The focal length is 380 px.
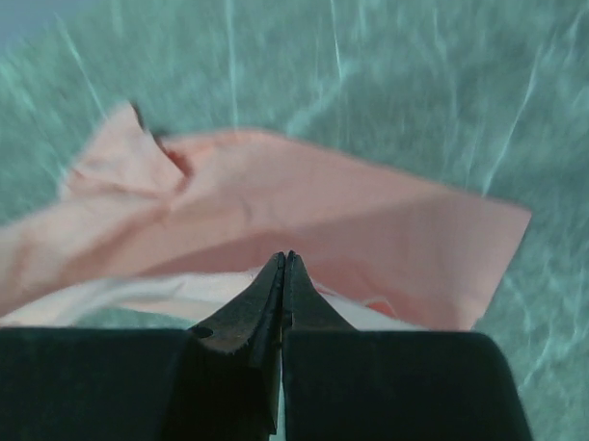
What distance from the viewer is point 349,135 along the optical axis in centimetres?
38.2

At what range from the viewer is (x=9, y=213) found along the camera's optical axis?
21.32 inches

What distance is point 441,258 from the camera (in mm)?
372

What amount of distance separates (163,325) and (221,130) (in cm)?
25.4

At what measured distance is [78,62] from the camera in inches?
18.48

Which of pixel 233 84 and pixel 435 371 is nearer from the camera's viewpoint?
pixel 435 371

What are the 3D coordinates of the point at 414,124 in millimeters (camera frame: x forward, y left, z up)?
(362, -116, 93)

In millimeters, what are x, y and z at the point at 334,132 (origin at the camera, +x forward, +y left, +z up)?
(386, -41, 90)

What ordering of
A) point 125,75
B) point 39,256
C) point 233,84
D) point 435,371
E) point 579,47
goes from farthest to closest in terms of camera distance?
point 39,256, point 125,75, point 233,84, point 579,47, point 435,371

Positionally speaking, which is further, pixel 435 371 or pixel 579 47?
pixel 579 47

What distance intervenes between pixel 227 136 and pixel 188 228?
0.395 ft

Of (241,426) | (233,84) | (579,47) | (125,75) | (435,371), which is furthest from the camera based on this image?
(125,75)

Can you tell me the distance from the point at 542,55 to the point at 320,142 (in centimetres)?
21.2

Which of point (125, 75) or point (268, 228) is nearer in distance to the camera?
point (268, 228)

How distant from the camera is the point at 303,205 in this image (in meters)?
0.407

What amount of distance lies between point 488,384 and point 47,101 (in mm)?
598

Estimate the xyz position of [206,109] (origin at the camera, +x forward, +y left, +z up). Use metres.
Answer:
(0.426, 0.099, 0.125)

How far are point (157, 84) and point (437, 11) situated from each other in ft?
1.016

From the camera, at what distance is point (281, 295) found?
10.5cm

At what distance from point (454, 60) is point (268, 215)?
240 millimetres

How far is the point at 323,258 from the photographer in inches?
16.09

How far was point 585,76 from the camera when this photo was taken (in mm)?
316

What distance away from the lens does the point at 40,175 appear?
51.5cm
